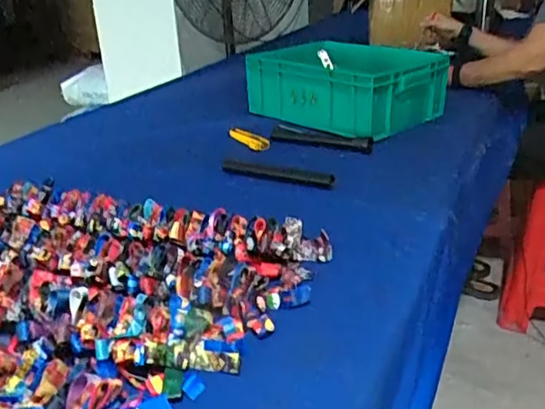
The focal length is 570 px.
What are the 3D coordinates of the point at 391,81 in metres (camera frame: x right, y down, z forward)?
(0.250, -0.259, 1.189)

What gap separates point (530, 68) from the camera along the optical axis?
4.511ft

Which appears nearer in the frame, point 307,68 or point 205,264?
point 205,264

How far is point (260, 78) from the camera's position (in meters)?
1.375

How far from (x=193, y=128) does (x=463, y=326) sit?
0.988 m

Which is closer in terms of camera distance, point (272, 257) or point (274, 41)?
point (272, 257)

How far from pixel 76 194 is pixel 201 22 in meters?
1.382

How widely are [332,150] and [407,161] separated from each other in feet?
0.573

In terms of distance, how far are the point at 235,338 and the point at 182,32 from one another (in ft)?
5.763

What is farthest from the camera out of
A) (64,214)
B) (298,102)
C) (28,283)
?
(298,102)

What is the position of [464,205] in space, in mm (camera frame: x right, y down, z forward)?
(470, 3, 1384)

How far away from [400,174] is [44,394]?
90.2 centimetres

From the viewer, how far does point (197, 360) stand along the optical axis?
0.593 metres

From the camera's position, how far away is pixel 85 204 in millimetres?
919

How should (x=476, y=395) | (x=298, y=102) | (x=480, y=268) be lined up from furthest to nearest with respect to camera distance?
1. (x=480, y=268)
2. (x=476, y=395)
3. (x=298, y=102)

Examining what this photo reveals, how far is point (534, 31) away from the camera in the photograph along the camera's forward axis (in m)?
1.301

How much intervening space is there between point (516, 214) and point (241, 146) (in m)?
1.581

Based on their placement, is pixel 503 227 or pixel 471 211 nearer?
pixel 471 211

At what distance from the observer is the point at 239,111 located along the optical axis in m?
1.451

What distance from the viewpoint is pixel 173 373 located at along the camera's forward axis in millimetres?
580

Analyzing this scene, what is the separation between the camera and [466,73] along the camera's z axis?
5.110 ft

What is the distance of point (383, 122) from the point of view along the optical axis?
1.275 metres

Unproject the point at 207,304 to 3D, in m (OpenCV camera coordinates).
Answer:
(-0.073, 0.112, 0.635)
